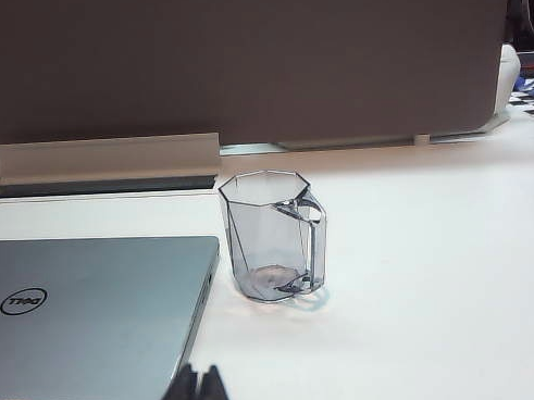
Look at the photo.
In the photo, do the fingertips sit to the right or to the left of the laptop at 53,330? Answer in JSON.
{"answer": "right"}
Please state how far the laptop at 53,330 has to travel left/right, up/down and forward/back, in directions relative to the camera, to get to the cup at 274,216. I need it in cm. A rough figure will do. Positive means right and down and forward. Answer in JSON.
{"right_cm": 18, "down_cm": -9, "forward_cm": 0}
